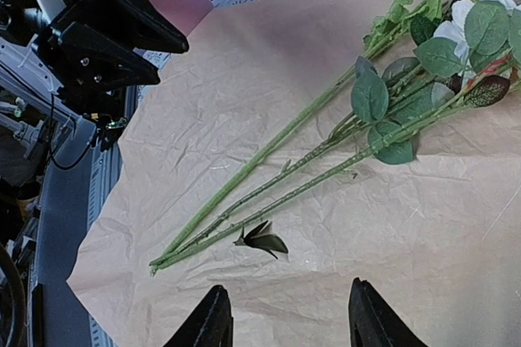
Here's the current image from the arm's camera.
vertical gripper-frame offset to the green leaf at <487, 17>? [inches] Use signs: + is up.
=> 3.8
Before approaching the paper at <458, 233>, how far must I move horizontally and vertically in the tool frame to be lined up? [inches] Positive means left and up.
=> -4.5, -1.7
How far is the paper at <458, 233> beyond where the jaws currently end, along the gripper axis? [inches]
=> 2.7
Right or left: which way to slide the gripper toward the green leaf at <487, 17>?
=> right
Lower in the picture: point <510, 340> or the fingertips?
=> point <510, 340>
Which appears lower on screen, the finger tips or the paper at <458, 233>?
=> the finger tips
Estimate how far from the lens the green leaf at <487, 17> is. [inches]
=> 7.0
